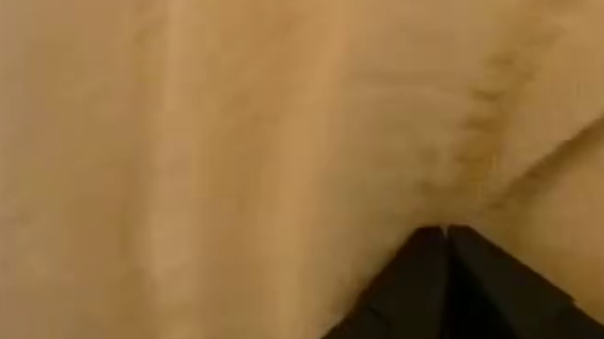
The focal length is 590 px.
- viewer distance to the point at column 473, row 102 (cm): 9.8
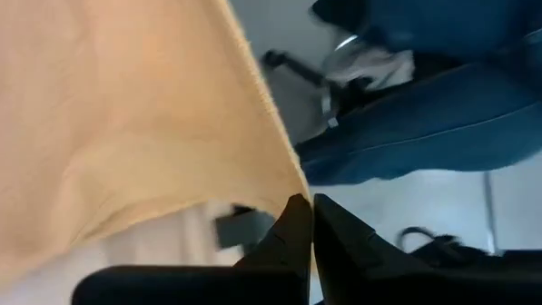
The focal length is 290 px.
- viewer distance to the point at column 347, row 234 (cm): 7.0
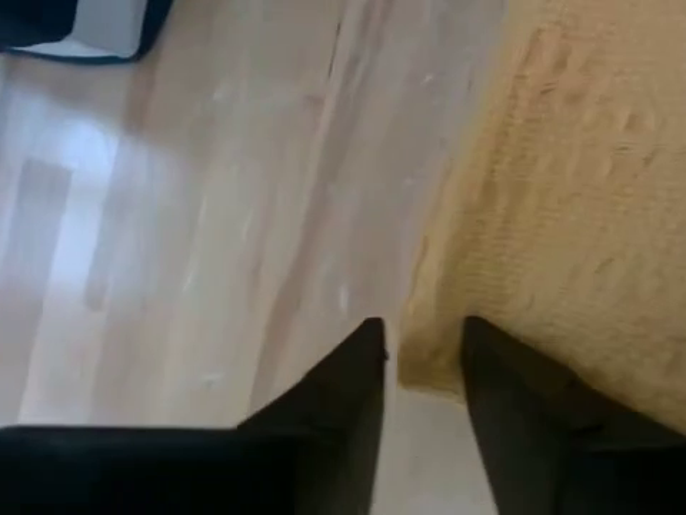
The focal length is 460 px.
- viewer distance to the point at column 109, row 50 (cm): 19.2
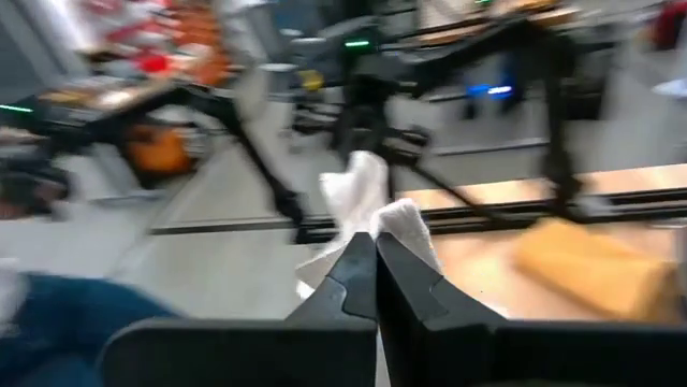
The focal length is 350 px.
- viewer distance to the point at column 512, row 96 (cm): 262.1
